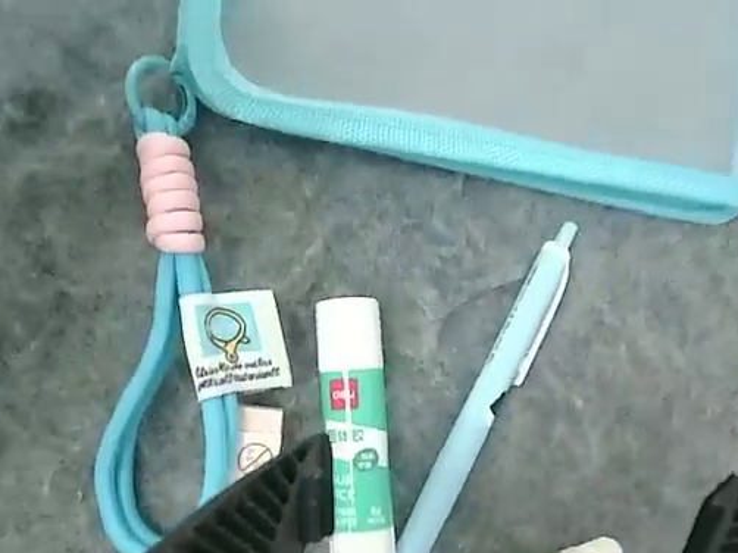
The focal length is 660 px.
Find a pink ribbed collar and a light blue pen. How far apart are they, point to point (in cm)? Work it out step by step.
Pink ribbed collar: pixel (172, 193), depth ≈ 18.8 cm
Light blue pen: pixel (482, 416), depth ≈ 21.4 cm
Offset across the image ≈ 11.3 cm
Depth offset = 21.4 − 18.8 = 2.6 cm
Total distance = √(offset across the image² + depth offset²) = √(11.3² + 2.6²) = 11.6 cm
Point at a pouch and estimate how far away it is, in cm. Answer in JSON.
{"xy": [494, 75], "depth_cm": 23.2}
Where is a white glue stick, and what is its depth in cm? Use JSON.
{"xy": [350, 430], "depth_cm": 19.4}
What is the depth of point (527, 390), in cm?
22.5
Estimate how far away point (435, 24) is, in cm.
22.8
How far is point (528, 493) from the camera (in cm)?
22.3
